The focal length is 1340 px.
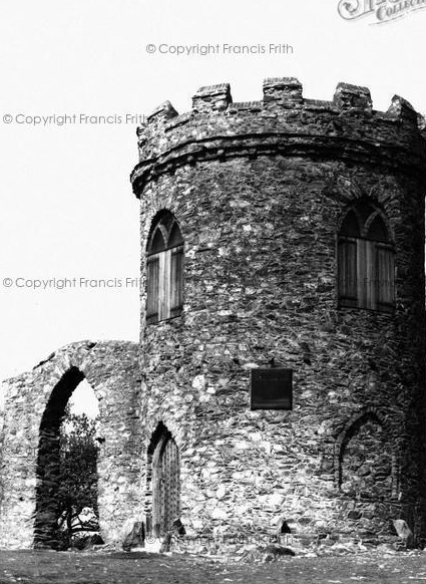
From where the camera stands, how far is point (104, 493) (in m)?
27.1

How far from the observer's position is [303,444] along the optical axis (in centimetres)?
2411

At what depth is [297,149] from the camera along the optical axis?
25.2 metres

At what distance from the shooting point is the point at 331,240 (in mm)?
25031

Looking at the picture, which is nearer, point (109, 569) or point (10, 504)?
point (109, 569)

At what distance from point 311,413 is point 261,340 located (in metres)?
1.61

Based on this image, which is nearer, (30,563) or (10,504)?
(30,563)

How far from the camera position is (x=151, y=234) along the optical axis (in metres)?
26.9

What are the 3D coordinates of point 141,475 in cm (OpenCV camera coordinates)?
(-139, 357, 2628)

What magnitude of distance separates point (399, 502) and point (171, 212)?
7.00 meters

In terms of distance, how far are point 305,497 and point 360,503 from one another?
109 centimetres

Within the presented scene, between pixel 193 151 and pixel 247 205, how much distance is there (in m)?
1.59

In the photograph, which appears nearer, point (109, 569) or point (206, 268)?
point (109, 569)

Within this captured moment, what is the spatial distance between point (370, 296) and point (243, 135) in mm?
3860

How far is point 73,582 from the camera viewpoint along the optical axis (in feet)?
60.6

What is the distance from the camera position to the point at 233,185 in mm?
25236

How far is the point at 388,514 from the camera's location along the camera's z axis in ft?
80.6

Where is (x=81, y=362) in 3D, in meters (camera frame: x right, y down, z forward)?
(-2.74, 1.47, 28.04)

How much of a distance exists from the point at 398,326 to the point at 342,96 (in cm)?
450

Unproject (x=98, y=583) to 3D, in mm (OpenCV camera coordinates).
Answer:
(-1570, 4002, 18503)

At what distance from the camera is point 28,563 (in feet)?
70.4
